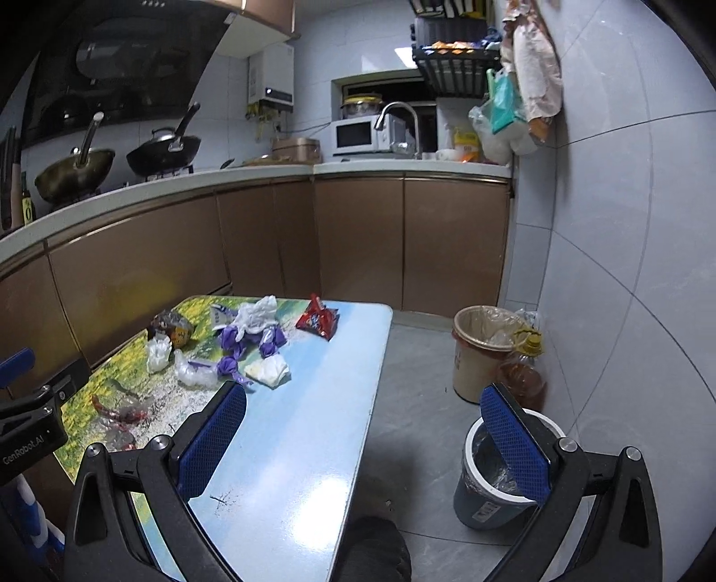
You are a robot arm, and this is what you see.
Can you tell how much farther the camera is from point (563, 211) than from point (289, 495)? Roughly is fine. Reply in plain English.

Roughly 43 cm farther from the camera.

Q: distance between point (382, 238) and point (493, 257)? Roughly is fine. Reply in plain English.

That's roughly 50 cm.

Compare the depth of point (160, 342) and point (493, 257); which is closer to the camera? Reply in plain English.

Point (160, 342) is nearer.

How far is point (398, 279) away from point (289, 495)? Roughly is fine. Reply in plain English.

Best guess: 114 cm.

Is the camera more than 50 cm away from point (382, 238)?

Yes

Tell me the distance between point (563, 211) and point (233, 143). Roughly is fine. Reply in plain English.

The distance is about 168 cm.

What's the depth to point (233, 143)? Roughly is fine. Reply in plain English.

I'd say 131 cm.

Depth reading at point (398, 279)? Roughly is fine. Reply in plain English.

The depth is 129 cm.

